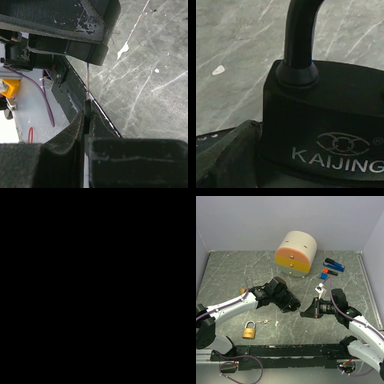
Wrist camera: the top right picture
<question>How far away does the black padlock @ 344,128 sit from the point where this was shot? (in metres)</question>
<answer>0.120 metres.</answer>
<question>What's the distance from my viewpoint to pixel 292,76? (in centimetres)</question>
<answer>12.2 centimetres.</answer>
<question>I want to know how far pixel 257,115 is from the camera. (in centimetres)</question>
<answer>38.6 centimetres.</answer>
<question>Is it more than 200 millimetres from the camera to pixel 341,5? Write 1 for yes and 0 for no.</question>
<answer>1</answer>
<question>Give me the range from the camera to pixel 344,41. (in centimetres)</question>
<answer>38.7 centimetres.</answer>
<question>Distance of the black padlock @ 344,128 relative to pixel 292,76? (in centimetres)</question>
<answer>2.3 centimetres.</answer>
